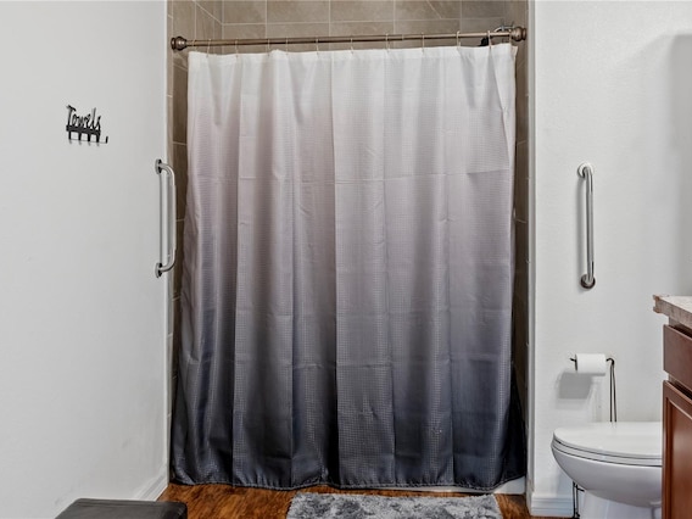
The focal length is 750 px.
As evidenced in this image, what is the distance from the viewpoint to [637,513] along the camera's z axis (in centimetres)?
236

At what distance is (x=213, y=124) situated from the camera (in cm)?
294

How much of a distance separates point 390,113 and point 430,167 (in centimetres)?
26

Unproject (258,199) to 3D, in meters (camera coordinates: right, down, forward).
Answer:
(-0.34, -0.24, 2.92)

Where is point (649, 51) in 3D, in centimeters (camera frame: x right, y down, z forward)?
(108, -74, 264)

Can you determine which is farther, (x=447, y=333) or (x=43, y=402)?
(x=447, y=333)

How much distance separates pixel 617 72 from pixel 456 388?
1.31m

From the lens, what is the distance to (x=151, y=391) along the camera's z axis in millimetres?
2834

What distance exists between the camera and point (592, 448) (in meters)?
2.31

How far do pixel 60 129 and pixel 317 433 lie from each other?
1.55 meters

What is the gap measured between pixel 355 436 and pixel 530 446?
26.5 inches

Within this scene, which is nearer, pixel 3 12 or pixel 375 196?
pixel 3 12

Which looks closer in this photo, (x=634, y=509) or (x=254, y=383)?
(x=634, y=509)

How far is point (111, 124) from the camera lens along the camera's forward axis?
242cm

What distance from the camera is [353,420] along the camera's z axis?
2938 mm

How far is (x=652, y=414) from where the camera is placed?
2715mm

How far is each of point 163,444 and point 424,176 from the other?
1.48 m

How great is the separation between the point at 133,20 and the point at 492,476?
2.15 m

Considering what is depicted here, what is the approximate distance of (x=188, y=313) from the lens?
298 cm

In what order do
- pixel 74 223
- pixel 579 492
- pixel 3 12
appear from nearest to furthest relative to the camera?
1. pixel 3 12
2. pixel 74 223
3. pixel 579 492

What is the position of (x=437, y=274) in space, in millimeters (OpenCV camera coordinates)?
(352, 58, 2851)

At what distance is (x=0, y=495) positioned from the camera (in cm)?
186

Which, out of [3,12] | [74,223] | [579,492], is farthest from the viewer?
[579,492]
